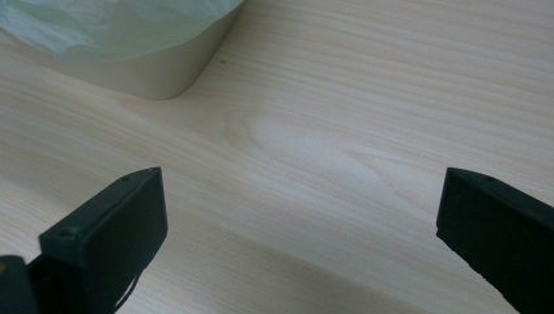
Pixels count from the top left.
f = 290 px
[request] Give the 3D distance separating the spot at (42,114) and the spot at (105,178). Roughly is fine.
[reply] 7cm
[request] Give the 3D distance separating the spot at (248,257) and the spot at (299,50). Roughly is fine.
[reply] 15cm
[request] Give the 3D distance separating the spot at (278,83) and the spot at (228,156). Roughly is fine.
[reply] 7cm
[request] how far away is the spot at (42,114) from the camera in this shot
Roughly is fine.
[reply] 19cm
